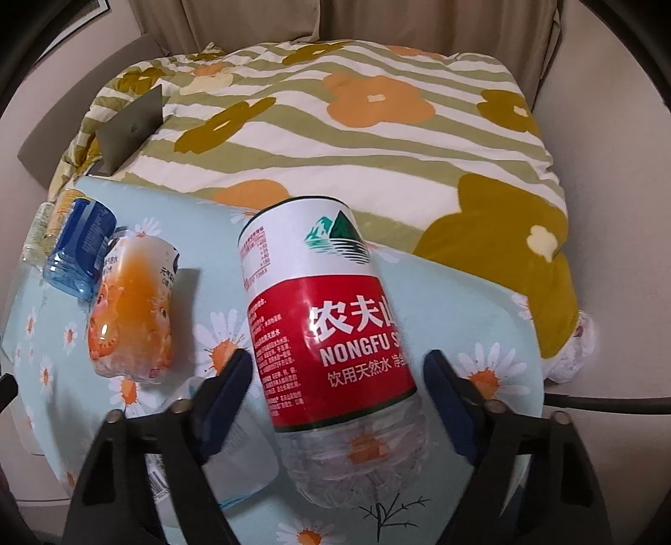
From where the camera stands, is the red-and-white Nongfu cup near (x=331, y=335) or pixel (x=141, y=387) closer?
the red-and-white Nongfu cup near (x=331, y=335)

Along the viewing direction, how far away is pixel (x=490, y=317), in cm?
13.9 cm

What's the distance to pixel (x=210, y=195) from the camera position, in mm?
386 mm

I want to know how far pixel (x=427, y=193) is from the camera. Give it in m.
0.277 m

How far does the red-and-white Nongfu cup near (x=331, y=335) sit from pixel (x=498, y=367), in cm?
10.9 cm

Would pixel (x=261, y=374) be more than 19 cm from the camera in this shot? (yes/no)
no

